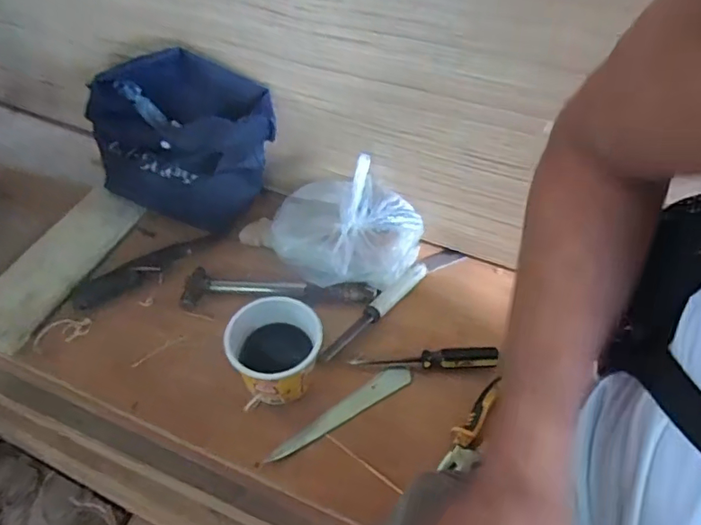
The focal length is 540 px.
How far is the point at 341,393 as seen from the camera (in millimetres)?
588

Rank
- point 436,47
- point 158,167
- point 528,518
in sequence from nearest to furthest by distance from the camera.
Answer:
point 528,518 → point 436,47 → point 158,167

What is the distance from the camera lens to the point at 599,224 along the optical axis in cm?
31.7

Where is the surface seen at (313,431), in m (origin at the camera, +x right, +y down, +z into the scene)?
(-0.039, 0.176, 0.559)

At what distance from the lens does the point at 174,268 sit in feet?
2.284

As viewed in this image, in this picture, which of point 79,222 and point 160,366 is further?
point 79,222

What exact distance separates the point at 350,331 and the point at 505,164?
0.882ft

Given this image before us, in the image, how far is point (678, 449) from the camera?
27.4 centimetres

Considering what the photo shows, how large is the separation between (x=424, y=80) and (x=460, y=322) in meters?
0.288

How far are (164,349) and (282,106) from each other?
0.342 m

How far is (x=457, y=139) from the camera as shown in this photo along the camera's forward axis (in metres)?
0.638

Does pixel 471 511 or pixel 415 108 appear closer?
pixel 471 511

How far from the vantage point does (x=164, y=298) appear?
66.7 centimetres

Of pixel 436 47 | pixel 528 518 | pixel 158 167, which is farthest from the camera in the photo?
pixel 158 167

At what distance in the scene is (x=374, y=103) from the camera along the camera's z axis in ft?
2.166

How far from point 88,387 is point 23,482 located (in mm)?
344

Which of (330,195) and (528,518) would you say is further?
(330,195)

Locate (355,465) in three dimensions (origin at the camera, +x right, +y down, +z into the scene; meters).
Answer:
(0.005, 0.203, 0.536)

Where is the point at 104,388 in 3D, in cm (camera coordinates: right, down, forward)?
(-26.7, 13.7, 58.1)

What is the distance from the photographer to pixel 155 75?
69.4 cm

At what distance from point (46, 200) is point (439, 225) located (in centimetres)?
57.0

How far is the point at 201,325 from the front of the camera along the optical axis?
63.9 centimetres

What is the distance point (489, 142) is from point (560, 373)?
393 mm
